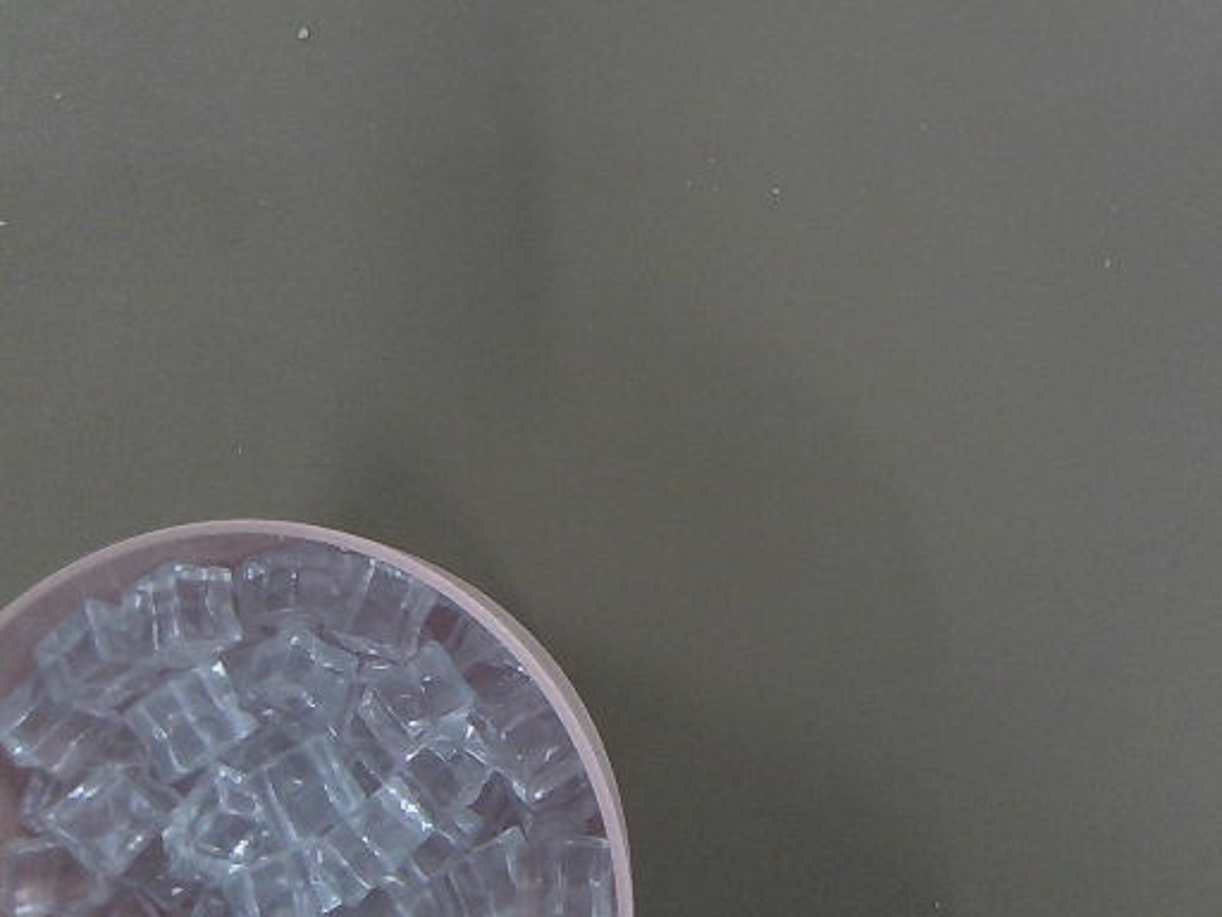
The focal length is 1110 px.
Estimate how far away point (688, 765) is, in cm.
36.3
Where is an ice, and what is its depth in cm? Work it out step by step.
Location: (187, 719)
Endpoints: (147, 746), (233, 694)
Span in pixels = sqrt((233 - 147)^2 + (746 - 694)^2) = 100 px
Actual span: about 2.7 cm
Distance = focal length * actual span / span in pixels = 1110 * 2.7 / 100 = 30.0 cm
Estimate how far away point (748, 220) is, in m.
0.38
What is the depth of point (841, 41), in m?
0.38
